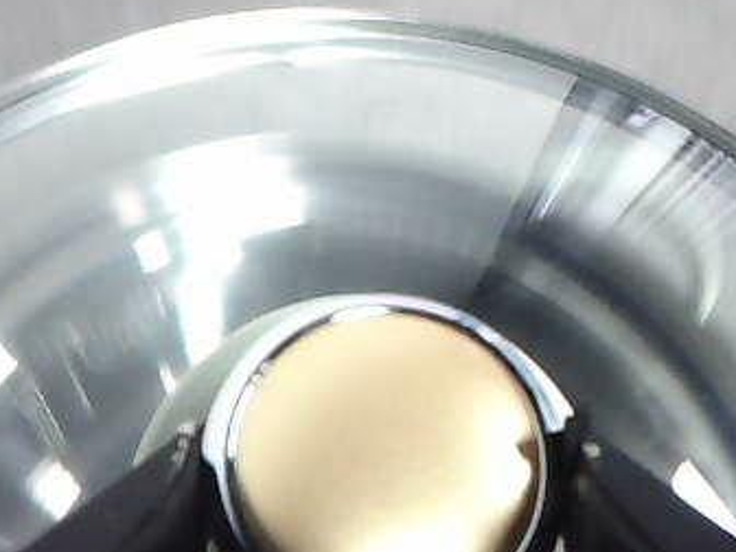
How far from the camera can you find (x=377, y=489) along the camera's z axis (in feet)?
0.362

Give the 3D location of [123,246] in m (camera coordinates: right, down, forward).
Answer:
(-0.050, -0.006, 0.203)

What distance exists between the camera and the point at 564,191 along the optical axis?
0.204 m

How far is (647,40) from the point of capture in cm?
51.1

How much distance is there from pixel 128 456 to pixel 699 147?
0.428 ft

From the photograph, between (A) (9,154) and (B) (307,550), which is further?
(A) (9,154)

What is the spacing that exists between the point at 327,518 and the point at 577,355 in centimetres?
11.4

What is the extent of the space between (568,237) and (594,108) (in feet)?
0.089

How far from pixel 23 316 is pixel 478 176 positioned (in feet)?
0.316

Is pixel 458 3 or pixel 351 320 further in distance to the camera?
pixel 458 3

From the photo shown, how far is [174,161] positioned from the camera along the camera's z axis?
20.2 centimetres

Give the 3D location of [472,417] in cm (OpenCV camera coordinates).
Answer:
(1.2, 1.6, 11.5)

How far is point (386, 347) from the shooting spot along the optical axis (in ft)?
0.390

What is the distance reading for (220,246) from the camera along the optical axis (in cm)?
20.6

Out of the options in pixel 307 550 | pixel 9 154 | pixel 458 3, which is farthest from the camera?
pixel 458 3

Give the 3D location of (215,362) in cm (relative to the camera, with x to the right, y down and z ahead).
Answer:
(-2.2, 1.2, 14.2)

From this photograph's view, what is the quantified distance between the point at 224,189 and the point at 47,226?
0.035 m

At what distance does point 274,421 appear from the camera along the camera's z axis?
0.114m

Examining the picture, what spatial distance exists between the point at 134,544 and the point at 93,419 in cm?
11.2

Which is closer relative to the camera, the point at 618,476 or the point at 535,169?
the point at 618,476

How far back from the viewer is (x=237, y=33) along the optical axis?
0.647 feet

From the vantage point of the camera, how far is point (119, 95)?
19.7cm

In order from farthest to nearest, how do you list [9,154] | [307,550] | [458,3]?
[458,3]
[9,154]
[307,550]
